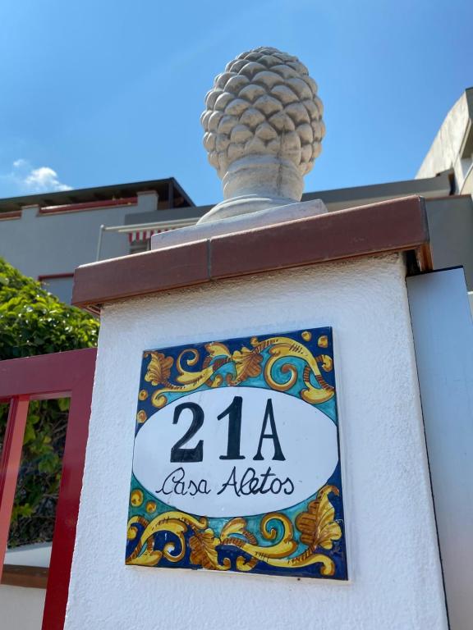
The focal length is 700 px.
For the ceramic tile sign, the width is 8.2 inches.
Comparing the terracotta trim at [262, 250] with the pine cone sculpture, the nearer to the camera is the terracotta trim.
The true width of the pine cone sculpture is 6.4 inches.
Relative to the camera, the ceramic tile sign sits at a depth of 27.8 inches.
